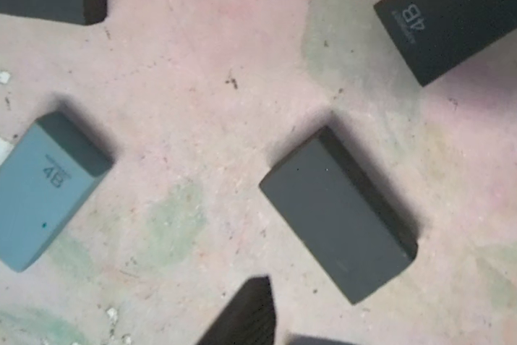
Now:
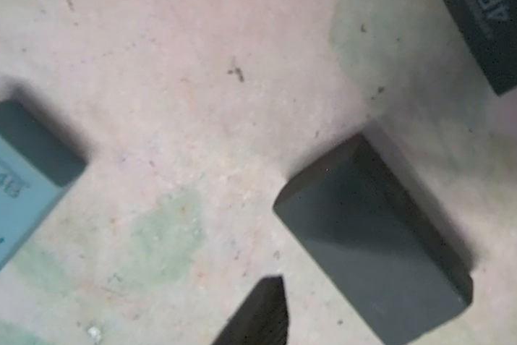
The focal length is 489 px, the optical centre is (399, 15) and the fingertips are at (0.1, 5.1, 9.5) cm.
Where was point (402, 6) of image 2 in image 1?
[353, 25]
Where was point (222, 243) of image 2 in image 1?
[219, 225]
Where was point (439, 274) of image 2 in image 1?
[388, 234]
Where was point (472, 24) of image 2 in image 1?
[400, 34]
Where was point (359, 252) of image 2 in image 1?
[326, 219]
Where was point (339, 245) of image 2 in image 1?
[312, 215]
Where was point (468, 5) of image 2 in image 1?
[396, 20]
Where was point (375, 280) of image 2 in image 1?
[339, 242]
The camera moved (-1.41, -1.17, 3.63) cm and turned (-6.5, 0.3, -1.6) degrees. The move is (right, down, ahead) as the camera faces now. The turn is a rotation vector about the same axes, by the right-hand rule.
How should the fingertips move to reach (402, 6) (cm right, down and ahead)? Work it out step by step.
In image 1: (353, 25)
Lens distortion: small
Without the rotation = (353, 25) rotated by (6.5, -0.3, 1.6) degrees = (351, -32)
Shift in x = 351 - 402 = -51 px
Pixels from centre = 351 - 399 = -48 px
Depth = (focal length × move right - pixels from centre × move ahead) / shift = (489 × (-1.41) - (-48) × 3.63) / (-51) = (-689.49 - (-174.24)) / (-51) = -515.25 / (-51) = 10.1 cm
Right of the camera = (x - centre x) × depth / focal length = (402 - 399) × 10.1 / 489 = 0.1 cm
Down from the camera = (y - centre y) × depth / focal length = (6 - 15) × 10.1 / 489 = -0.2 cm
From the fingertips = (right, down, depth) - fingertips = (0.1, -0.2, 10.1) - (0.1, 5.1, 9.5) = (0.0, -5.3, 0.6) cm
Would the fingertips close on that exact spot? no
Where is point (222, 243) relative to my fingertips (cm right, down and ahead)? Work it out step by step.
In image 1: (219, 225)
Lens distortion: small
Without the rotation = (219, 225) rotated by (6.5, -0.3, 1.6) degrees = (219, 158)
Shift in y = 158 - 243 = -85 px
Pixels from centre = 158 - 15 = 143 px
Depth = (focal length × move down - pixels from centre × move ahead) / shift = (489 × (-1.17) - 143 × 3.63) / (-85) = (-572.13 - 519.09) / (-85) = -1091.22 / (-85) = 12.8 cm
Right of the camera ≈ -4.6 cm
Down from the camera ≈ 5.6 cm
From the fingertips = (right, down, depth) - fingertips = (-4.6, 5.6, 12.8) - (0.1, 5.1, 9.5) = (-4.7, 0.5, 3.3) cm
Would the fingertips close on that exact spot? no
